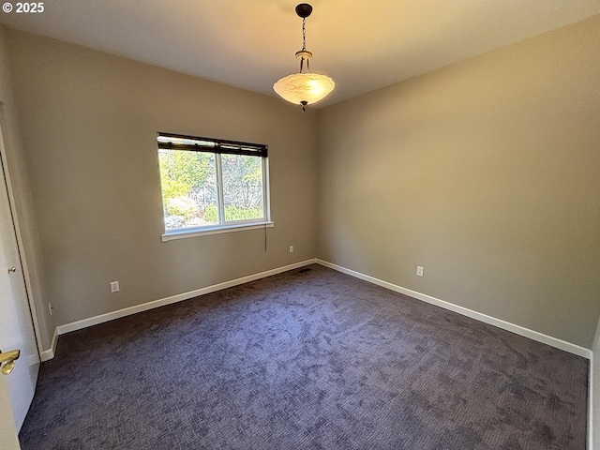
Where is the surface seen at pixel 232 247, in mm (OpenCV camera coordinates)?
(-936, 316, 3547)

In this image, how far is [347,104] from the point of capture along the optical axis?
3.74m

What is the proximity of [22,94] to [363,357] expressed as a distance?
3570 mm

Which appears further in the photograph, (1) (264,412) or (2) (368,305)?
(2) (368,305)

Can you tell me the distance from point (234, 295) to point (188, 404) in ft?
5.40

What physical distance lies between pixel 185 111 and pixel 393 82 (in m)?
2.48

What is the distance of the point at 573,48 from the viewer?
6.59 feet

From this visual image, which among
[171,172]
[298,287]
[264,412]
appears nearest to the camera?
[264,412]

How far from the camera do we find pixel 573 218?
2109mm

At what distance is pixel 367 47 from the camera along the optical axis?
2346 mm

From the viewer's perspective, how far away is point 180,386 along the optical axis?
1830mm

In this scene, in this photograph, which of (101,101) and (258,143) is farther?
(258,143)

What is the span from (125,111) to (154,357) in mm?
2356

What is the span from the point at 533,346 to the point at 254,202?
3418 mm

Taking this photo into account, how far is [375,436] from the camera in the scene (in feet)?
4.83

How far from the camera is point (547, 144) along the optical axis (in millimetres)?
2172

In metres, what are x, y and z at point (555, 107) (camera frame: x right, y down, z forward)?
(2.10, -0.97, 2.12)

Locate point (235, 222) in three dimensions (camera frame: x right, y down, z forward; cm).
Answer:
(-90, -3, 362)

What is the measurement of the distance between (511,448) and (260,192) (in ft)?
11.2

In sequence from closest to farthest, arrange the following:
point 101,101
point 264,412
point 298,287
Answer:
point 264,412
point 101,101
point 298,287

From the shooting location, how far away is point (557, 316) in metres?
2.24

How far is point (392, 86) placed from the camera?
3.17m
